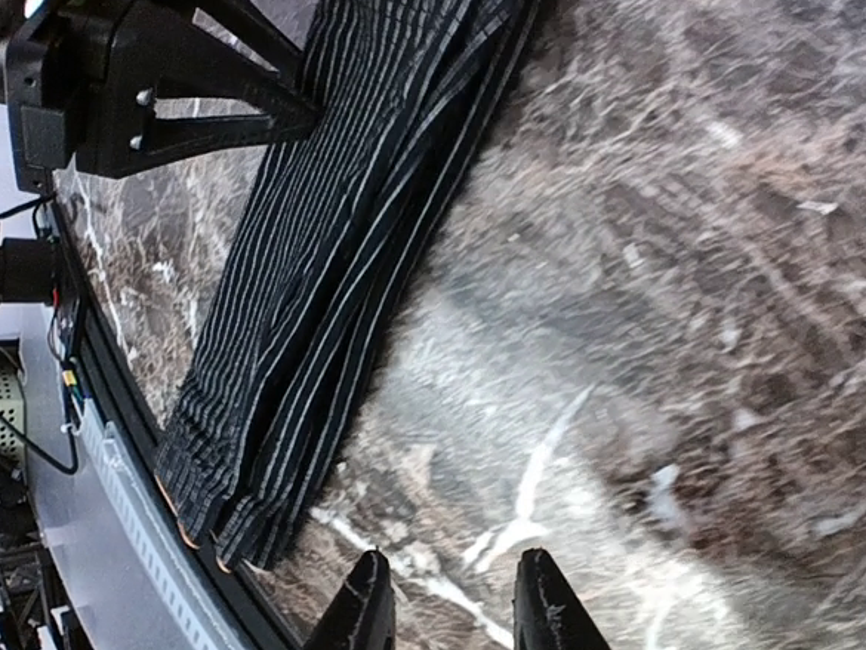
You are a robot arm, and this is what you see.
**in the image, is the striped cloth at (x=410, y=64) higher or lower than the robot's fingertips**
higher

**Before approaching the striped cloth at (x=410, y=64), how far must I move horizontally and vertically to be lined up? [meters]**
left: 0.014, up: 0.104

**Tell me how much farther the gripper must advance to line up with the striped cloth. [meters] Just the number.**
0.108

